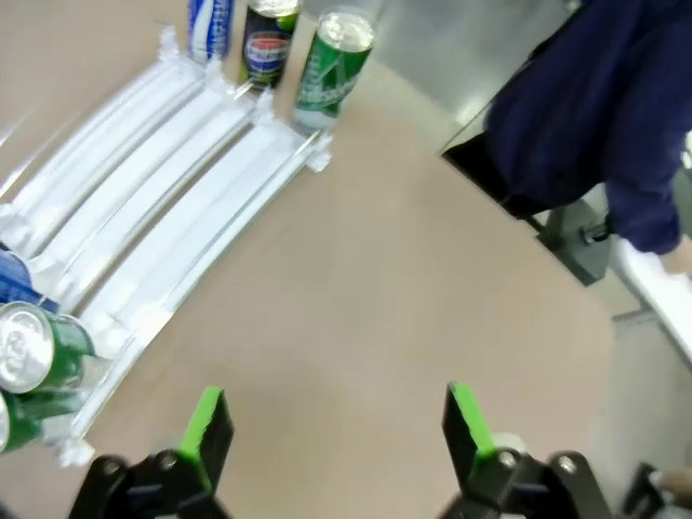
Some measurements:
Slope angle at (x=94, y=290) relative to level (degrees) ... 2
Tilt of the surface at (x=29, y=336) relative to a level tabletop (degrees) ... 7
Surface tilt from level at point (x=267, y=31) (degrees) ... 86
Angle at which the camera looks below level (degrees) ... 68
